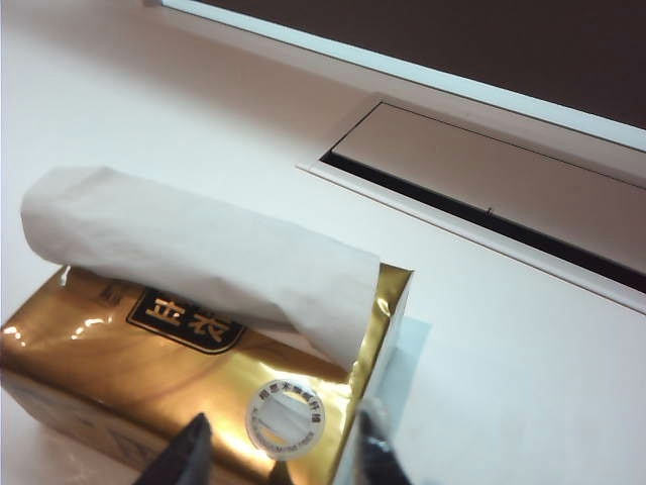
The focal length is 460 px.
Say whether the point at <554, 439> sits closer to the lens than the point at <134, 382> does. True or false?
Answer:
false
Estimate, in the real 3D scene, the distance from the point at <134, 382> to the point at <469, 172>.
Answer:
around 255 millimetres
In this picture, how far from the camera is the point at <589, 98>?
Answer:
around 324 millimetres
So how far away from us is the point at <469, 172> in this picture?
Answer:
around 323 millimetres
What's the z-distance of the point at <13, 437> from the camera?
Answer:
around 198 millimetres
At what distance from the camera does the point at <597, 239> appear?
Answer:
around 280 millimetres
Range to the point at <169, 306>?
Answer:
around 166 millimetres
